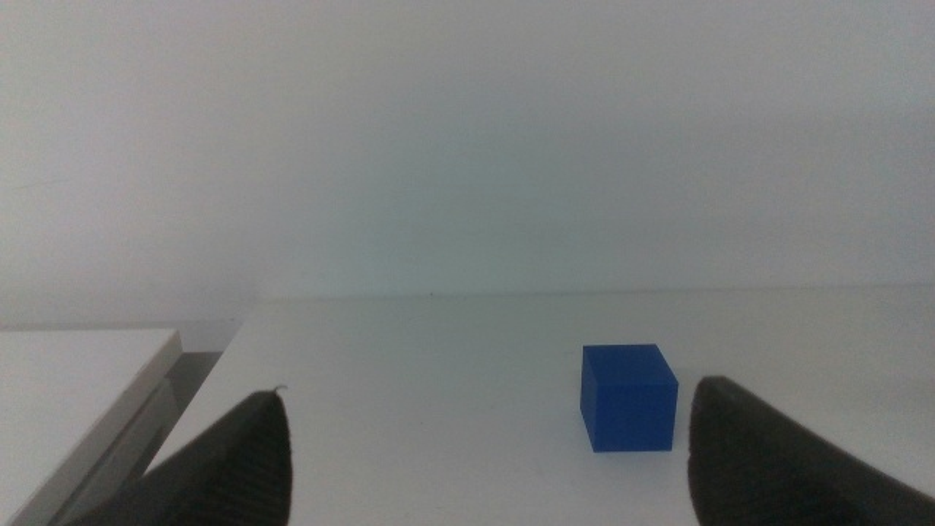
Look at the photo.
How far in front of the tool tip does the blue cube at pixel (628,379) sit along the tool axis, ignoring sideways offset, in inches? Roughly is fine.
10 in
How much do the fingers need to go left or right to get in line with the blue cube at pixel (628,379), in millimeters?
Right by 98 mm
